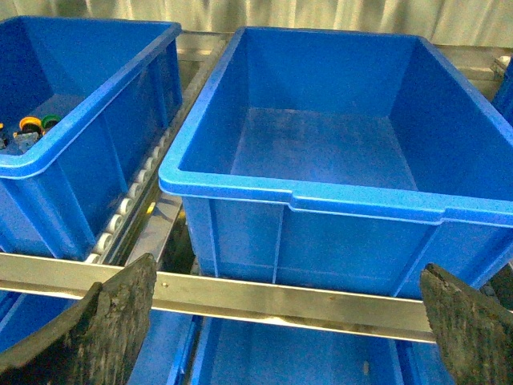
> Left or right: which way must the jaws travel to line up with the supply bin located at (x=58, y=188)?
Left, judging by the image.
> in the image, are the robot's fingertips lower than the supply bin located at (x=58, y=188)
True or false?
True.
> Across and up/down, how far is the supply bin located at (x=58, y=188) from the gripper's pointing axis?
It's 218 millimeters left and 89 millimeters down in the gripper's frame.
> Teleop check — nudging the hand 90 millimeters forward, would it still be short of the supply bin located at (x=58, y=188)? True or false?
True
